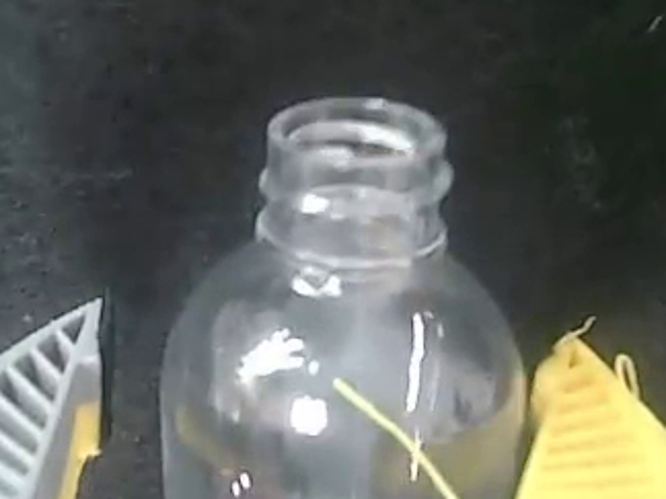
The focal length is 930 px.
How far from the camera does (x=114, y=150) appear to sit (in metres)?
0.115

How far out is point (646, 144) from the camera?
4.73 inches

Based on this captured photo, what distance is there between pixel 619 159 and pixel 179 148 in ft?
0.178

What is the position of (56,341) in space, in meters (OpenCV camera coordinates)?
(-0.036, 0.012, 0.121)

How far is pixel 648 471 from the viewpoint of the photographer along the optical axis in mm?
103

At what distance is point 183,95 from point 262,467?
0.045 metres

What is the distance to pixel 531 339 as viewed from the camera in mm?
132

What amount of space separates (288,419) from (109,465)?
1.77 inches

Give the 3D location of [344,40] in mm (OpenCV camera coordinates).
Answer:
(1, -25, 111)

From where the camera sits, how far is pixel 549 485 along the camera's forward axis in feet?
0.337

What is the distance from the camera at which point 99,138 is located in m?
0.114

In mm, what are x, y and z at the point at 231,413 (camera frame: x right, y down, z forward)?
(-12, 19, 107)

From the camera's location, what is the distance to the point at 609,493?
0.329 feet

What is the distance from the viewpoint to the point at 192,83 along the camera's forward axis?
11.2cm

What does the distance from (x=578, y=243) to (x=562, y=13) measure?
0.100 feet

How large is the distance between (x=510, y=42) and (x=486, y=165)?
0.052ft

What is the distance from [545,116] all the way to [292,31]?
0.107 feet

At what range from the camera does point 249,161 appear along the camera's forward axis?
0.383 ft
